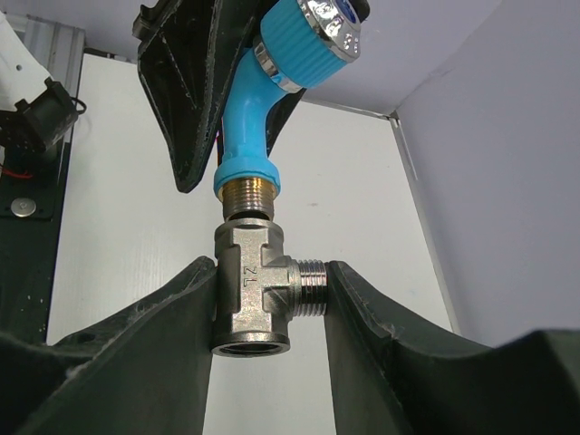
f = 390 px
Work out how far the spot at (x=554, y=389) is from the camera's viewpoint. 1.3 inches
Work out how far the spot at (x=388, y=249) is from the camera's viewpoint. 31.6 inches
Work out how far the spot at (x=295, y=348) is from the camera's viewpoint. 24.3 inches
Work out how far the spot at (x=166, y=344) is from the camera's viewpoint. 2.9 inches
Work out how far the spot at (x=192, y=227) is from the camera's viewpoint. 24.9 inches
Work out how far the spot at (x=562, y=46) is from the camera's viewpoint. 26.3 inches
